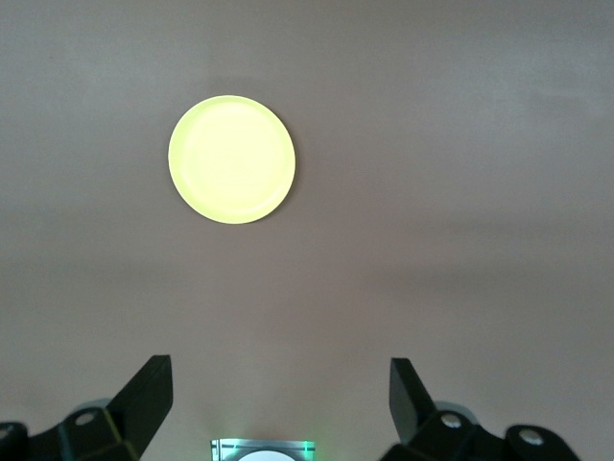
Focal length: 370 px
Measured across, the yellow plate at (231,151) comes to 7 in.
